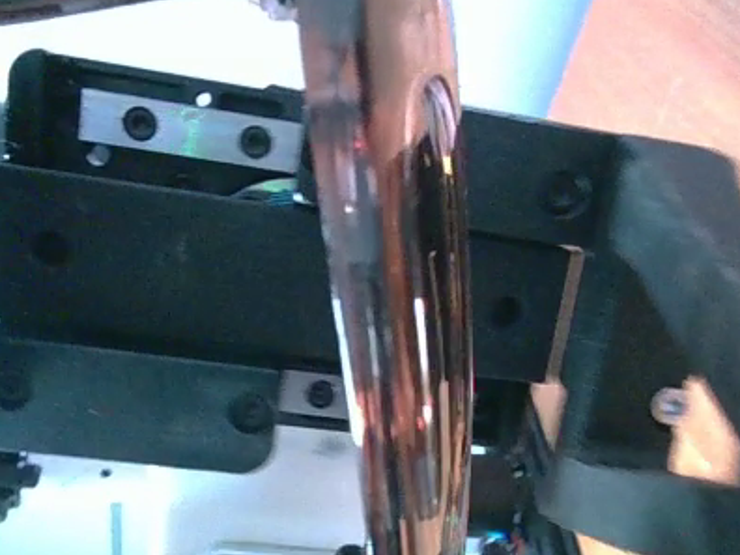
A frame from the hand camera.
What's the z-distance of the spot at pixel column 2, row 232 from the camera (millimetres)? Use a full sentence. The estimated depth of the spot at pixel column 2, row 232 from the camera is 120 millimetres.
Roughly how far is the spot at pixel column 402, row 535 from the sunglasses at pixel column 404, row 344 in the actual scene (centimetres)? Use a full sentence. The distance from the spot at pixel column 402, row 535 to the sunglasses at pixel column 404, row 344 is 2.0 centimetres.
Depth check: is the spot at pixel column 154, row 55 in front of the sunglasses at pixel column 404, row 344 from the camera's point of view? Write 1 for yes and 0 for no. 0
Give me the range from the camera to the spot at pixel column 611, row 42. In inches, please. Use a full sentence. The distance between the lens and the spot at pixel column 611, row 42 is 19.8 inches.
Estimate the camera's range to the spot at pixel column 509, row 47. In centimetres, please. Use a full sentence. From where the picture was taken, the spot at pixel column 509, row 47 is about 64.7 centimetres away.
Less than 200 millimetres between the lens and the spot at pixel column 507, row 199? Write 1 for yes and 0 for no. 1
